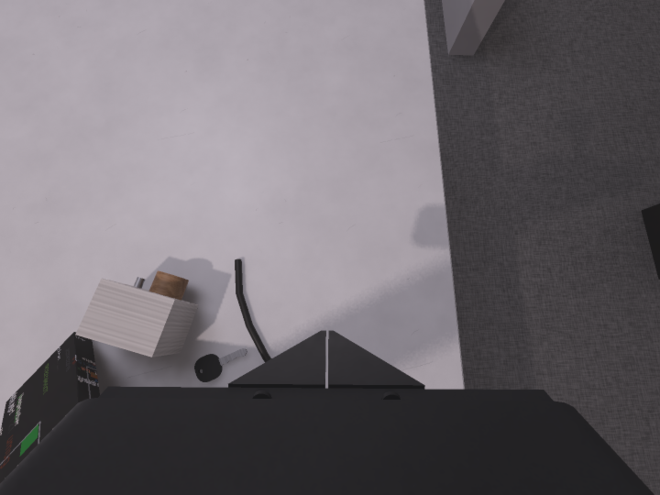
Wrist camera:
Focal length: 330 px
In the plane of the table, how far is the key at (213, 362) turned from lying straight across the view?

around 24°

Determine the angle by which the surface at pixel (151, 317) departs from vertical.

around 90°

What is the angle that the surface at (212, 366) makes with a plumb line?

around 90°

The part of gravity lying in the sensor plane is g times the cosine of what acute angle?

around 76°

